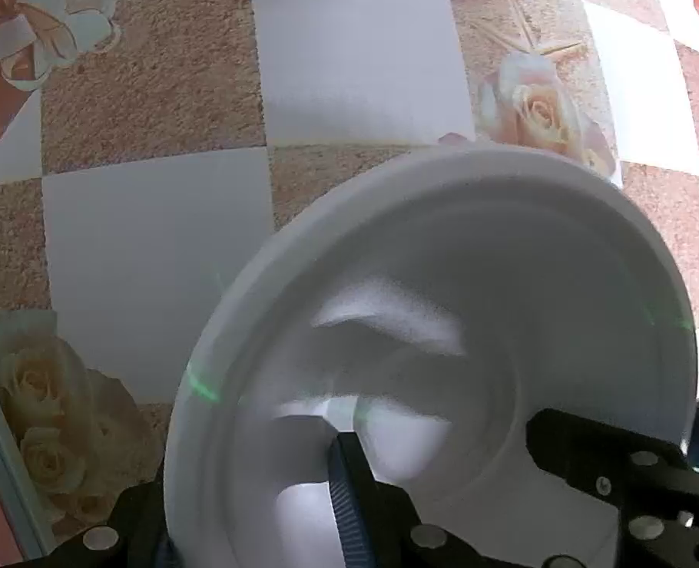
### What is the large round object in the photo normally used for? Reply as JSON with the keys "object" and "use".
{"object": "white bowl", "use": "holding or serving food"}

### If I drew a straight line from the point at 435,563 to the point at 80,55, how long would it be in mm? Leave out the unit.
159

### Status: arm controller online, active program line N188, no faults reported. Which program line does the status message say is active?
The active program line is N188.

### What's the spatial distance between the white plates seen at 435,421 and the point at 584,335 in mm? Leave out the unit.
51

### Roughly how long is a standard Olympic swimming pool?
50 metres

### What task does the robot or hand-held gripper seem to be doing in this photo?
Picking up or handling a bowl

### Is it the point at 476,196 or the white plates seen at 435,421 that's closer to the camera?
point at 476,196

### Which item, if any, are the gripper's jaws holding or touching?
The gripper's jaws are at the white bowl, with parts of them reaching inside it.

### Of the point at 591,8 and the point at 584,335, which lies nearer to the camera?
point at 584,335

